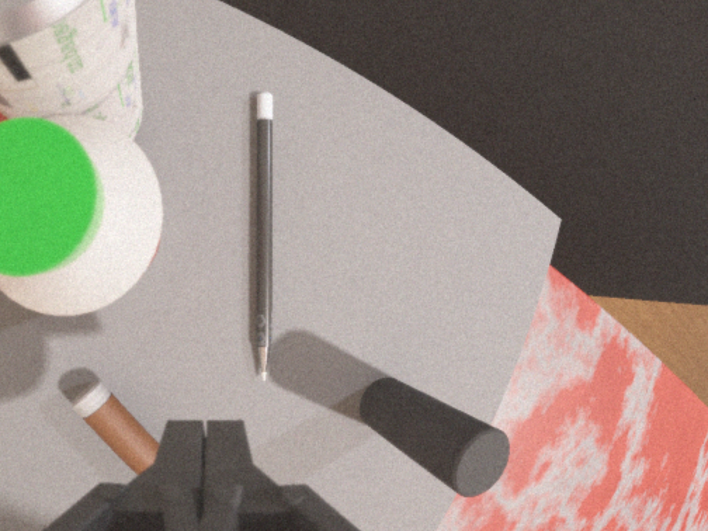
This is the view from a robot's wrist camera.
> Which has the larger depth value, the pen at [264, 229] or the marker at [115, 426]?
the pen
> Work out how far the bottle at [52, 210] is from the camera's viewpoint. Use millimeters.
65 mm
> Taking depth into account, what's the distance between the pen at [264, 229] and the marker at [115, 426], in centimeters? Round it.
11 cm
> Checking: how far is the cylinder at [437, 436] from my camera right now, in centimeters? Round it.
17 cm
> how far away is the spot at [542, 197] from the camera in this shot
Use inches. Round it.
34 in
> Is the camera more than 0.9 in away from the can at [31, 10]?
yes
